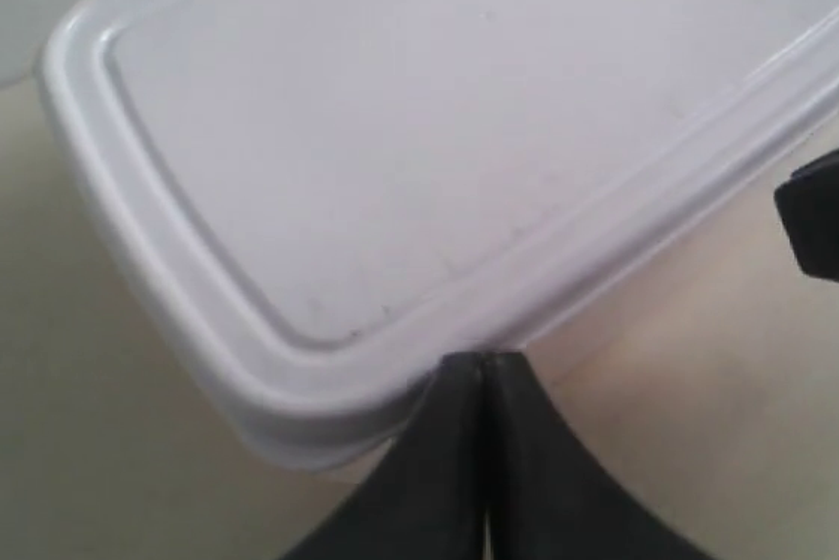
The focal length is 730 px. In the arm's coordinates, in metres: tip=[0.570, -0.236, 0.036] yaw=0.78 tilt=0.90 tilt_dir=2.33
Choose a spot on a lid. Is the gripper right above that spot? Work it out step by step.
Lid: pixel (377, 128)
Going straight down, the gripper lands at: (476, 485)
Offset right in the image ≈ -0.021 m
Offset up in the image ≈ 0.054 m
Image right, in the arm's axes = (cos(yaw), sin(yaw)) = (cos(0.78), sin(0.78)) = (0.711, 0.703)
Image up, in the arm's axes = (-sin(yaw), cos(yaw)) = (-0.703, 0.711)
Move = offset right × image right + offset up × image up = -0.021 × (0.711, 0.703) + 0.054 × (-0.703, 0.711) = (-0.053, 0.024) m
Target = tip + move = (0.570, -0.236) + (-0.053, 0.024) = (0.517, -0.212) m
Length of the move = √((-0.053)² + 0.024²) = 0.058 m
Lined up (within 0.02 m)? 0.058 ≥ 0.02, so no
